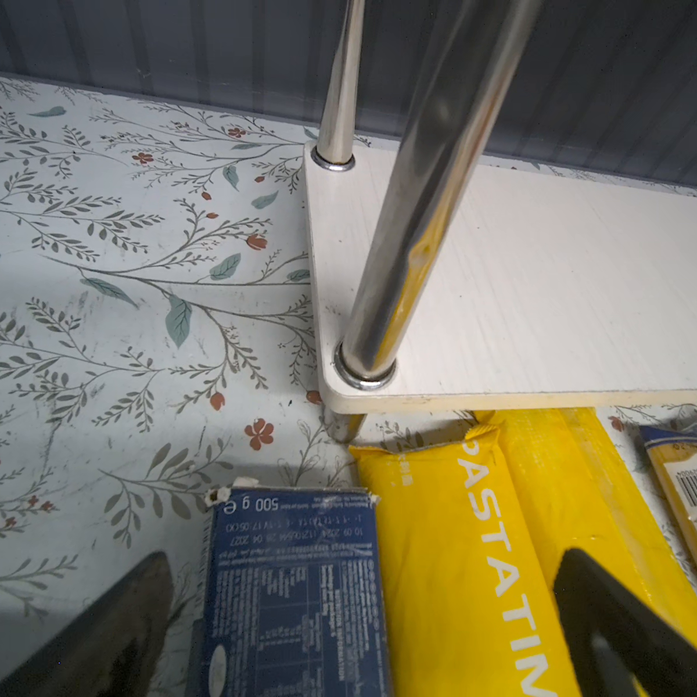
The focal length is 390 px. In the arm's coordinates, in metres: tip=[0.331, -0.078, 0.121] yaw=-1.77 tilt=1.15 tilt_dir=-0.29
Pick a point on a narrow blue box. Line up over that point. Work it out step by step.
Narrow blue box: at (291, 632)
Where the gripper would land: (324, 610)
Offset right in the picture ≈ -0.012 m
Offset up in the picture ≈ -0.007 m
Picture right, in the arm's axes = (cos(yaw), sin(yaw)) = (cos(-1.77), sin(-1.77)) = (-0.198, -0.980)
Picture up, in the arm's axes = (-sin(yaw), cos(yaw)) = (0.980, -0.198)
Move = offset right × picture right + offset up × picture up = -0.012 × (-0.198, -0.980) + (-0.007) × (0.980, -0.198) = (-0.004, 0.013) m
Target = tip + move = (0.331, -0.078) + (-0.004, 0.013) = (0.327, -0.065) m
Distance to move = √((-0.004)² + 0.013²) = 0.014 m
Lined up to begin with (within 0.02 m)? 0.014 < 0.02, so yes
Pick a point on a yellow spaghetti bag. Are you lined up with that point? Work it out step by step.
Yellow spaghetti bag: at (474, 630)
Where the gripper would land: (324, 610)
Offset right in the picture ≈ 0.065 m
Offset up in the picture ≈ -0.005 m
Picture right, in the arm's axes = (cos(yaw), sin(yaw)) = (cos(-1.77), sin(-1.77)) = (-0.198, -0.980)
Picture up, in the arm's axes = (-sin(yaw), cos(yaw)) = (0.980, -0.198)
Move = offset right × picture right + offset up × picture up = 0.065 × (-0.198, -0.980) + (-0.005) × (0.980, -0.198) = (-0.018, -0.063) m
Target = tip + move = (0.331, -0.078) + (-0.018, -0.063) = (0.313, -0.141) m
Distance to move = √((-0.018)² + (-0.063)²) = 0.066 m
Lined up (within 0.02 m)? 0.066 ≥ 0.02, so no
